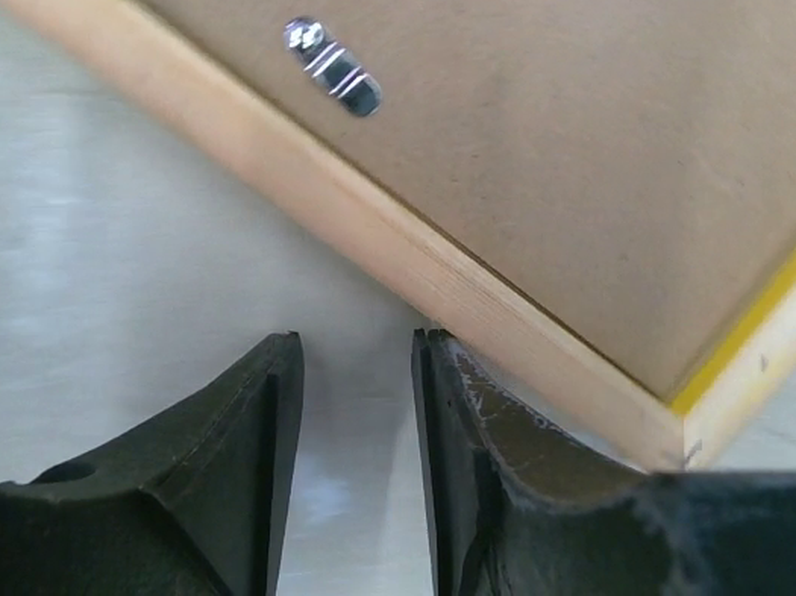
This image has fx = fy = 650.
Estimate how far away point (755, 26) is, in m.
0.144
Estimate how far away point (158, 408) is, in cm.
15.0
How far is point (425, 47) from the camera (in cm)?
13.9
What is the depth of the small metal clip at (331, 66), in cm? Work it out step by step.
Physical span ~ 2.5 cm
Edges: (288, 23), (375, 110)
Apparent span = sqrt((375 - 288)**2 + (110 - 23)**2) = 123 px
Distance from the camera = focal length * physical span / apparent span = 650 * 2.5 / 123 = 13.2 cm
